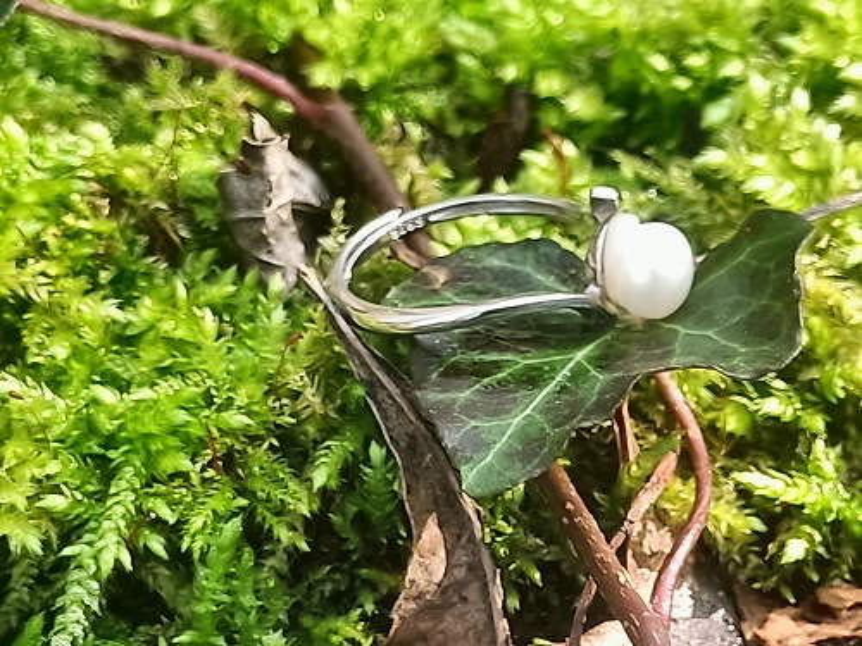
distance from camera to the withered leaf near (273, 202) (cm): 13
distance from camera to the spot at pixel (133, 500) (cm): 12
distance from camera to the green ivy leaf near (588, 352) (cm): 12
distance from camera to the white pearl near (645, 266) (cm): 12
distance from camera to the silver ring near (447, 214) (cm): 13
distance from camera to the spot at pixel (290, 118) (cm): 14
